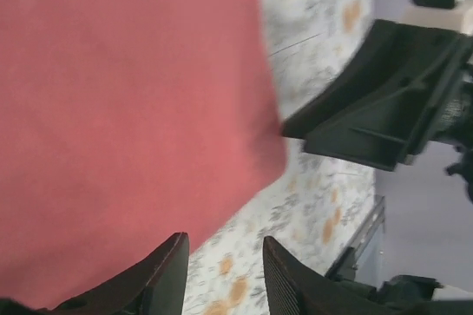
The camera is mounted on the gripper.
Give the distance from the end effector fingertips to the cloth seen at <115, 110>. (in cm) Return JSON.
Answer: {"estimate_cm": 9.7}
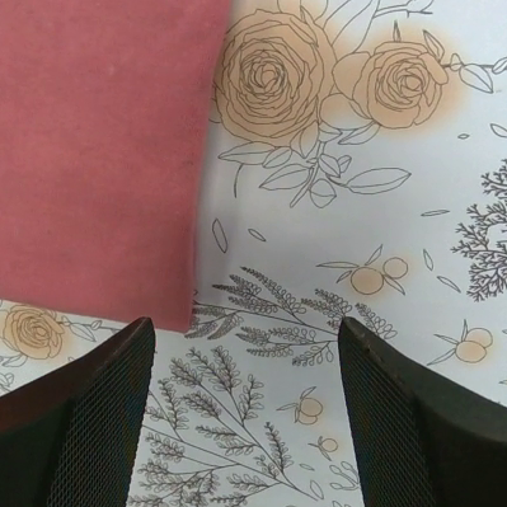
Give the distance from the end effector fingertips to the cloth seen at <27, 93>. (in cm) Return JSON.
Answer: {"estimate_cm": 10.0}
